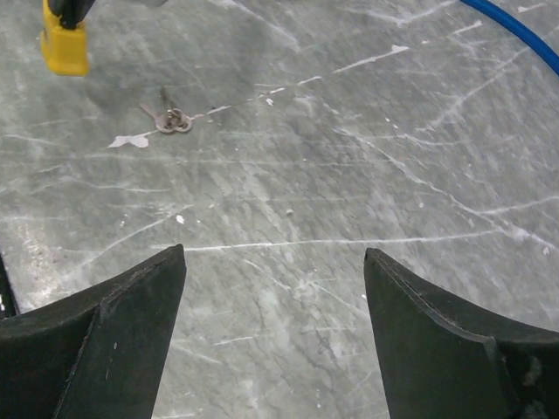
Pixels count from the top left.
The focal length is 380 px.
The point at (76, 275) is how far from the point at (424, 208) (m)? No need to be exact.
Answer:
Roughly 0.31 m.
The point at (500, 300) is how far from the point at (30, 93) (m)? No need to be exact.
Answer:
Roughly 0.47 m.
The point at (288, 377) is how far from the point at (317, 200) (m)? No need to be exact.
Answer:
Roughly 0.15 m.
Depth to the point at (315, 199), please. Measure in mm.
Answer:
Roughly 349 mm from the viewpoint.
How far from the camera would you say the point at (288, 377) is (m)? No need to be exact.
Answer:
About 0.30 m.
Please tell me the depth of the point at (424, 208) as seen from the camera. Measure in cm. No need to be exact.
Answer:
Its depth is about 37 cm.
